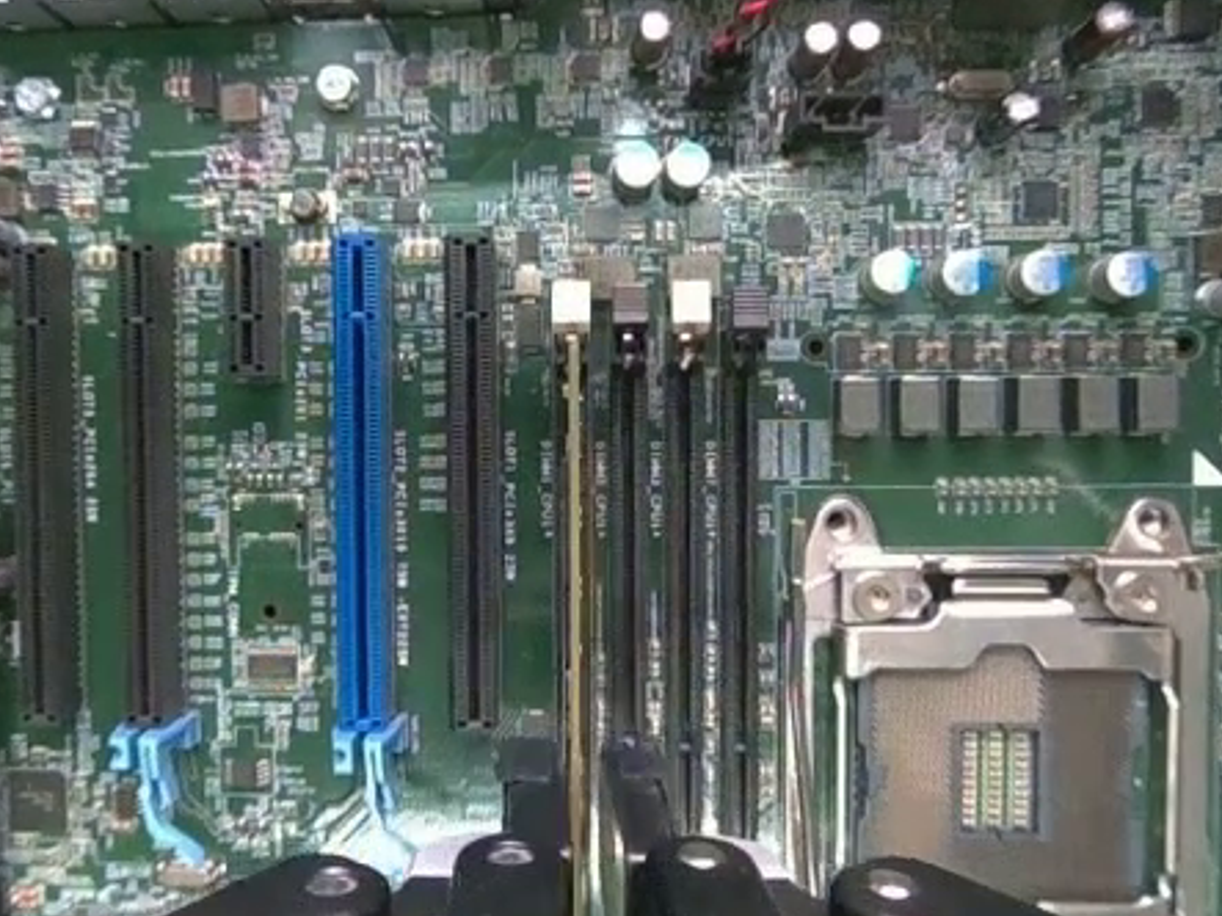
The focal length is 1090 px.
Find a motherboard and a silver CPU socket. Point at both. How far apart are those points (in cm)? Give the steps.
Motherboard: pixel (423, 393), depth: about 20.3 cm
Silver CPU socket: pixel (999, 713), depth: about 19.5 cm
Offset across the image: about 12.0 cm
Depth offset = 20.3 - 19.5 = 0.8 cm
Straight-line distance = sqrt(offset across the image^2 + depth offset^2) = sqrt(12.0^2 + 0.8^2) = 12.0 cm
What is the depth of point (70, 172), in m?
0.206
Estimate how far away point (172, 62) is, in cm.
20.5
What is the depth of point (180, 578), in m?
0.206
